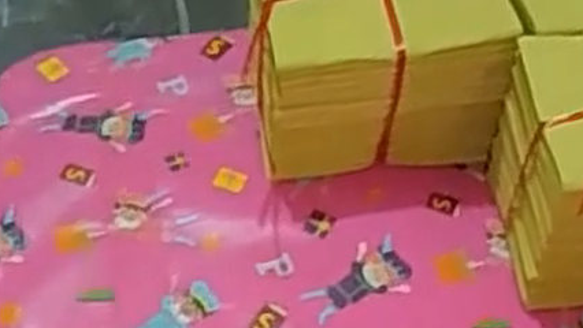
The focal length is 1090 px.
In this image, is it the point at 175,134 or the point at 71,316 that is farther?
the point at 175,134

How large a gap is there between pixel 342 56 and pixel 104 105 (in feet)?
0.682

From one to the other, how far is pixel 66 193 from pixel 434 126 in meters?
0.256

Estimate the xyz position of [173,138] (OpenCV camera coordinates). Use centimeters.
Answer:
(-8.6, -1.8, 79.3)

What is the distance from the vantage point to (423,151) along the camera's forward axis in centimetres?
76.3

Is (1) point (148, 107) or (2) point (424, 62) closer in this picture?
(2) point (424, 62)

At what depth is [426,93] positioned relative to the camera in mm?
720

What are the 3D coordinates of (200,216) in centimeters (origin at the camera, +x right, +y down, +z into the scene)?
(-6.2, 3.6, 74.5)

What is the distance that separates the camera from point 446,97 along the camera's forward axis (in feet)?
2.374

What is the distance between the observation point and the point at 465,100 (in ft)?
2.381

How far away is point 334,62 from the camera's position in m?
0.677

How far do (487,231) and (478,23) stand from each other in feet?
0.482

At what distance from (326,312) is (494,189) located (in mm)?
156

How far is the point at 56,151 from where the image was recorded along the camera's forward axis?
77.7cm

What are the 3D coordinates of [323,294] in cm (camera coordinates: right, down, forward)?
(2.1, 8.4, 70.5)

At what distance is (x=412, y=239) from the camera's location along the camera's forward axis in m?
0.734

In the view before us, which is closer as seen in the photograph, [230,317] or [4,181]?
[230,317]

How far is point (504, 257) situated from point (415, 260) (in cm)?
6.2

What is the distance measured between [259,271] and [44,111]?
8.27 inches

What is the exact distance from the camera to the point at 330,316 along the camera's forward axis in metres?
0.696

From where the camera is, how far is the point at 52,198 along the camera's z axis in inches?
29.51
